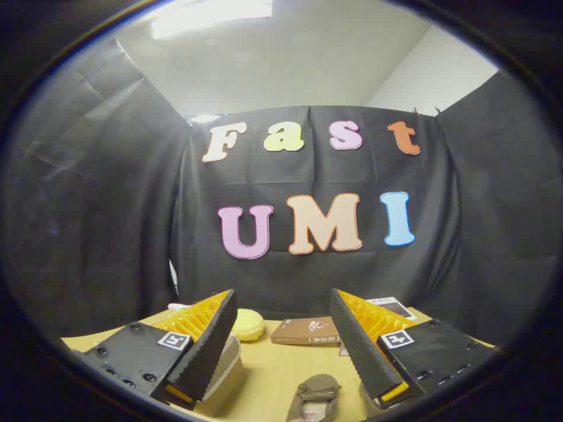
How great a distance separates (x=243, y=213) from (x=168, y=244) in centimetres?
53.1

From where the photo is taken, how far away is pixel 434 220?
800mm

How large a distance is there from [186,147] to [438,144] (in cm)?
180.0

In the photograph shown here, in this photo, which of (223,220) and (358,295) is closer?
(358,295)

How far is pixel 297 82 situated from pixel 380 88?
1.190 metres

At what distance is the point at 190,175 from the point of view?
3.900 ft

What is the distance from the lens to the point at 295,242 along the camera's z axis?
965mm

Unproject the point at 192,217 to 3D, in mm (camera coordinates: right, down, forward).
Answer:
(-559, 39, 1112)

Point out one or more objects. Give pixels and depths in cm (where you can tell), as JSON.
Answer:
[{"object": "brown book", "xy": [307, 332], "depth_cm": 52.6}, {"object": "pale translucent storage box", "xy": [222, 375]}, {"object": "white booklet", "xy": [393, 306], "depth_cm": 55.7}, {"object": "worktop", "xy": [275, 366]}]

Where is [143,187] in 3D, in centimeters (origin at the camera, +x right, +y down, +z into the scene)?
(-75.9, -15.8, 85.9)

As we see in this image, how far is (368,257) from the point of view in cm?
87.3

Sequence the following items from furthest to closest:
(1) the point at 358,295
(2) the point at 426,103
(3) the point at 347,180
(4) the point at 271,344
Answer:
1. (2) the point at 426,103
2. (3) the point at 347,180
3. (1) the point at 358,295
4. (4) the point at 271,344

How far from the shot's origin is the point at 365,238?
900 mm

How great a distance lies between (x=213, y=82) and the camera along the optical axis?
5.262 ft

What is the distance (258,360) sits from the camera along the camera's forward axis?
1.348 feet

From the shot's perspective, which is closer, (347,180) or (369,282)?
(369,282)

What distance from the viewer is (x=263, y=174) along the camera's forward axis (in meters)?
1.088

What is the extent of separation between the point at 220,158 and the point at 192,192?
12.26 inches
